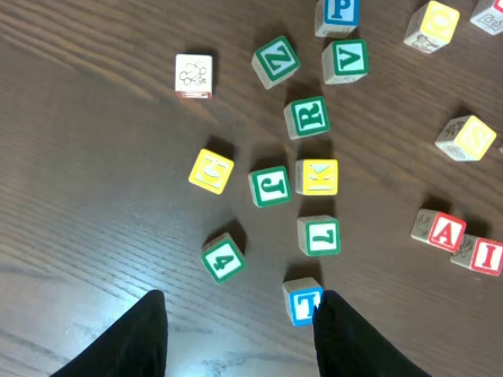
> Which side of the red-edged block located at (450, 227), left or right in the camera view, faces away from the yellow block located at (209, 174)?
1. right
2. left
1.
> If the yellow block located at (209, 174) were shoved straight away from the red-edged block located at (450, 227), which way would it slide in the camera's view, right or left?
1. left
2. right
1.
